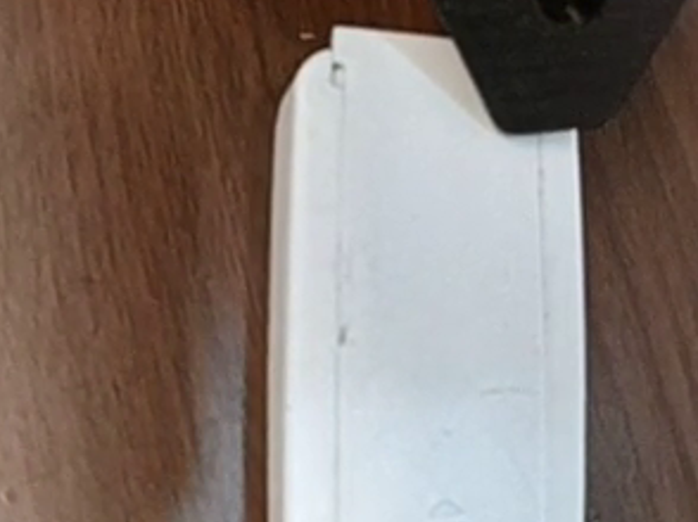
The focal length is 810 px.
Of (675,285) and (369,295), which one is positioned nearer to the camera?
(369,295)

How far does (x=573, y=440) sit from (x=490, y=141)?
35 mm

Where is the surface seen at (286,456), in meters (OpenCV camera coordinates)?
(-0.007, 0.020, 0.082)

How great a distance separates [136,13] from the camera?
4.19 inches

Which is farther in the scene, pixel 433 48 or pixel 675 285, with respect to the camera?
pixel 675 285

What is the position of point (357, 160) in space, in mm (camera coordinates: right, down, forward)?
(1, -11, 87)

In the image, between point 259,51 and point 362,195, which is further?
point 259,51

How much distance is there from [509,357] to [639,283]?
1.53 inches

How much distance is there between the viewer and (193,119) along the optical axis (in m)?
0.11

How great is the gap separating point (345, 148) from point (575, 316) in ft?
0.11

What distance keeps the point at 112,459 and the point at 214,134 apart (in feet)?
0.15

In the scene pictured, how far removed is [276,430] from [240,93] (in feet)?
0.15

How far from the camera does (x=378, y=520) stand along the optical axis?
8.2cm

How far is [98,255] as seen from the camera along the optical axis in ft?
0.33

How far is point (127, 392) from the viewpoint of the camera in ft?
0.33

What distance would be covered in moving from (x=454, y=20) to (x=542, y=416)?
1.72 inches

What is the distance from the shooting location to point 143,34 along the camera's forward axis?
0.11m

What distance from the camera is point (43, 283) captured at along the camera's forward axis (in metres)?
0.10

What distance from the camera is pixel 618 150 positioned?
0.12 m

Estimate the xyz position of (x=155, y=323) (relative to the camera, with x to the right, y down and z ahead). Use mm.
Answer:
(-25, 8, 101)

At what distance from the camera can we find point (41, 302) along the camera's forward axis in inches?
3.89
